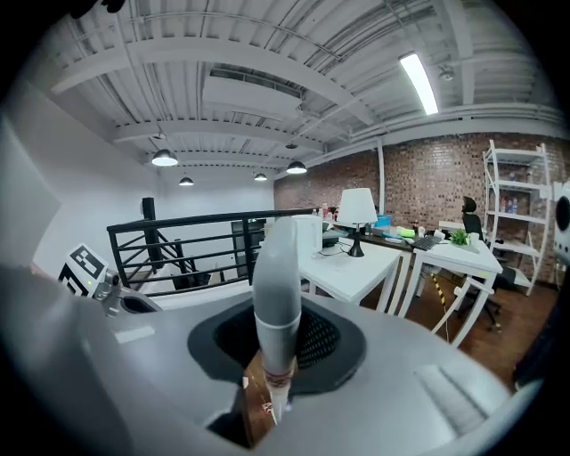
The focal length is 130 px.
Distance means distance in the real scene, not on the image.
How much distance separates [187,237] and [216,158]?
3631mm

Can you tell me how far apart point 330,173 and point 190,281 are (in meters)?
5.696

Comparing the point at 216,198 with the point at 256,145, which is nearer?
the point at 256,145

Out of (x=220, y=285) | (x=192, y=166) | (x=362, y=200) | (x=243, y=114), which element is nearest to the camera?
(x=362, y=200)

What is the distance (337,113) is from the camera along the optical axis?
2214 mm

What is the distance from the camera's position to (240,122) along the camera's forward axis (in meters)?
2.584

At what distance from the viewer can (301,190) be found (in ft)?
17.107

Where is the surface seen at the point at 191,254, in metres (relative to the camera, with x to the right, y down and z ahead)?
(-4.060, 1.352, 5.353)

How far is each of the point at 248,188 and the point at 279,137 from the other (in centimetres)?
378.6

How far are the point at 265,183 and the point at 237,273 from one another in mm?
5069

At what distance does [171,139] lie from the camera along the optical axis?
2.637 meters

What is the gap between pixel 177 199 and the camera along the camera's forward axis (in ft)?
16.180

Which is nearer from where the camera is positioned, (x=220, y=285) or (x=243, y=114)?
(x=220, y=285)

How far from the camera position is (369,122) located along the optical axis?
2.034 m

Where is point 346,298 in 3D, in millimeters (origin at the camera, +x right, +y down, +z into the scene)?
(213, 247, 389)

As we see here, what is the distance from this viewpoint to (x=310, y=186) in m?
4.733

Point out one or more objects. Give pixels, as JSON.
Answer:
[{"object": "broom handle", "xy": [276, 282]}]

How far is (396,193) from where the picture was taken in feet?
7.657
